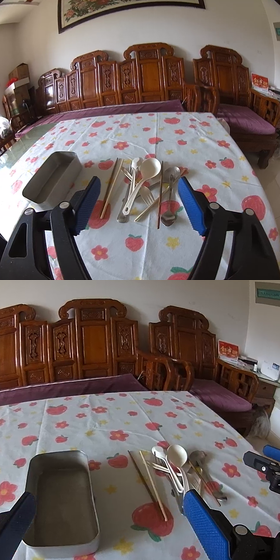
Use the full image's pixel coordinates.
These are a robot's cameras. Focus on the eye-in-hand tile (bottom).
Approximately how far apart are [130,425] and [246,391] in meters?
1.229

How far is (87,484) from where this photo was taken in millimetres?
348

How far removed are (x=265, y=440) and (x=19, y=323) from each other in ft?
8.098

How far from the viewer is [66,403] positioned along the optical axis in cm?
67.8

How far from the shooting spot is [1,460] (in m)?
0.366

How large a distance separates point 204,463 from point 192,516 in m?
0.387

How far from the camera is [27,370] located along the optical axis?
3.785 ft

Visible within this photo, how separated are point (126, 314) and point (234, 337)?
1230 millimetres

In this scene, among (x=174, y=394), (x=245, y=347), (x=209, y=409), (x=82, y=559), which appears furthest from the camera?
(x=245, y=347)

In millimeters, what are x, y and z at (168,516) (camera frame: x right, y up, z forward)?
(61, -180, 309)

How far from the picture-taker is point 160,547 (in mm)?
251

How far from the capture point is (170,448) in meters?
0.461

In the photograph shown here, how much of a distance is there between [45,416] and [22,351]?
916mm

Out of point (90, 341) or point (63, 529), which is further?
point (90, 341)

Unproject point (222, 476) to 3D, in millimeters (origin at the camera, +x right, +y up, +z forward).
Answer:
(216, -136, 416)

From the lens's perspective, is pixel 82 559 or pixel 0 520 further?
pixel 82 559

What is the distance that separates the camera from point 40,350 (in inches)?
45.47

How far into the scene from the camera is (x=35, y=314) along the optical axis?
1.062 m

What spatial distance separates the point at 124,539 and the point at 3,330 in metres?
1.542

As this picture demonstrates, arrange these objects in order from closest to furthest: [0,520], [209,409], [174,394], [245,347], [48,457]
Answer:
[0,520], [48,457], [209,409], [174,394], [245,347]

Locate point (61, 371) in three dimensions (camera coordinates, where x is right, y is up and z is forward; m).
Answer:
(-0.580, 0.380, 1.256)

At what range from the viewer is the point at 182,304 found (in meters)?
1.408

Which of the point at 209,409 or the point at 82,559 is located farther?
the point at 209,409
